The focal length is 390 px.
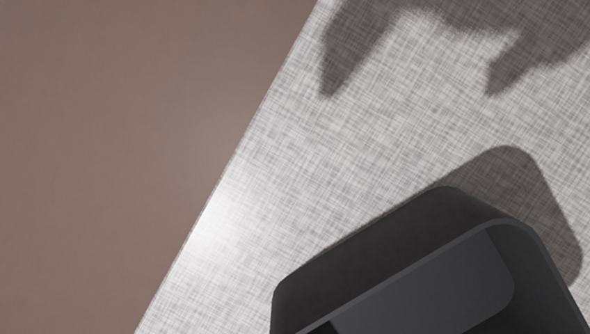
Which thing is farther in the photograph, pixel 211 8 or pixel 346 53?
pixel 211 8

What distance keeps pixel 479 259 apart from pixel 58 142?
98.1 cm

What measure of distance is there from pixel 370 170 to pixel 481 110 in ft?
0.304

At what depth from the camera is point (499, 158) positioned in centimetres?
29.6

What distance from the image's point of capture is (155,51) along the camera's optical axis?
3.036ft

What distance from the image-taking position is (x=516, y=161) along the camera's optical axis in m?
0.297

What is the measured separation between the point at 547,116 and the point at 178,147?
0.825 meters

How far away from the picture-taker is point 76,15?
2.979 ft

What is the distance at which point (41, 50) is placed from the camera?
36.20 inches

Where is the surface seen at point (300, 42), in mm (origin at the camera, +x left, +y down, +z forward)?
(-4, -88, 279)

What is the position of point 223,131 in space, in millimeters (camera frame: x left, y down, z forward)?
(175, -88, 961)

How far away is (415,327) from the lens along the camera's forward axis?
31.5 centimetres

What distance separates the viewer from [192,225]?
3.280 ft

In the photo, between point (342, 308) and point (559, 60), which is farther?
point (559, 60)

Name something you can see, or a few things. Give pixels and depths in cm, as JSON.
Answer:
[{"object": "bin", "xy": [441, 291], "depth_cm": 31.0}]

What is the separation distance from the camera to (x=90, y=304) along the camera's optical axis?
103.1cm

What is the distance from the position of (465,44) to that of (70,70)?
93.2 centimetres

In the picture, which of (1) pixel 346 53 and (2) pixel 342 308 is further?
(1) pixel 346 53
